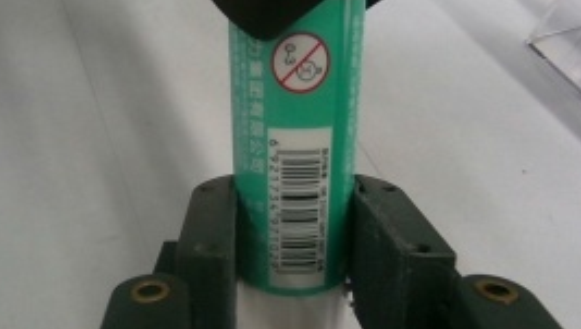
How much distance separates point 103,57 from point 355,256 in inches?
6.26

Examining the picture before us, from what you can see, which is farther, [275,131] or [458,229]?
[458,229]

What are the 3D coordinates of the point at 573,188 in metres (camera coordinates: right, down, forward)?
(0.114, 0.010, 0.200)

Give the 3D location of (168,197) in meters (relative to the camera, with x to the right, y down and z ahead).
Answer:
(-0.043, 0.012, 0.164)

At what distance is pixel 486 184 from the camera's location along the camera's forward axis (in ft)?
0.63

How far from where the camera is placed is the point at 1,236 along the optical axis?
0.14 metres

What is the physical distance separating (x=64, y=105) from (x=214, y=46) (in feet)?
0.23

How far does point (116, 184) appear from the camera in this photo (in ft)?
0.54

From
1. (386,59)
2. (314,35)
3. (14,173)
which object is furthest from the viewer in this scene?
(386,59)

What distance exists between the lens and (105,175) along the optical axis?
0.16 m

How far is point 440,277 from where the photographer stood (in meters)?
0.07

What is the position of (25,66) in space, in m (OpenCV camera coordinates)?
(-0.111, -0.041, 0.190)

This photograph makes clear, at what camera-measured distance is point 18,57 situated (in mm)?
192

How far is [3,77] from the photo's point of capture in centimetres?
18.4

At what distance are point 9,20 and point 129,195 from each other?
0.11m

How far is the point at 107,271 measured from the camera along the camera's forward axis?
0.14m

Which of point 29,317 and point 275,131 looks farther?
point 29,317

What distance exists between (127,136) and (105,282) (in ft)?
0.20

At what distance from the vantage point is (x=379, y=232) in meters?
0.08

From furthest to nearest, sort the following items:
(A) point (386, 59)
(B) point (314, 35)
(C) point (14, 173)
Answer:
(A) point (386, 59) → (C) point (14, 173) → (B) point (314, 35)

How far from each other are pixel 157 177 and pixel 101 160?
0.02m

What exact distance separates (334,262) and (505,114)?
166 millimetres

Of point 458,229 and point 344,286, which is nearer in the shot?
point 344,286
